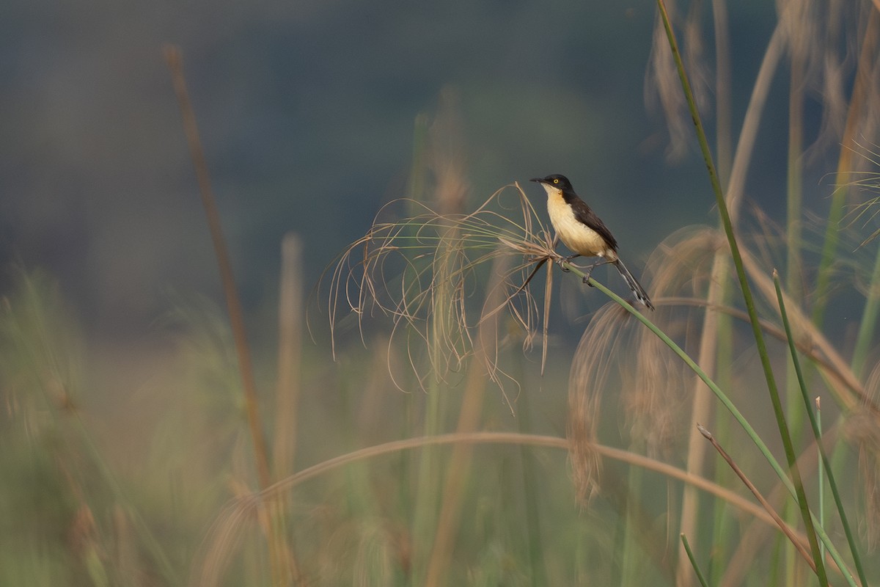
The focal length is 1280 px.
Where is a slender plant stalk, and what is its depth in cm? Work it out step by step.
Location: (821, 468)
Edge pixels: (815, 396), (823, 558)
Size in the image = sqrt((823 - 815)^2 + (558 - 396)^2) = 162 px
Actual size ≈ 14.5 cm
Depth = focal length * actual size / size in the image = 1280 * 14.5 / 162 = 114.6 cm
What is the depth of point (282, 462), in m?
1.476
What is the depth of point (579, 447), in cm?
121.9
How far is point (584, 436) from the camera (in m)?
1.223
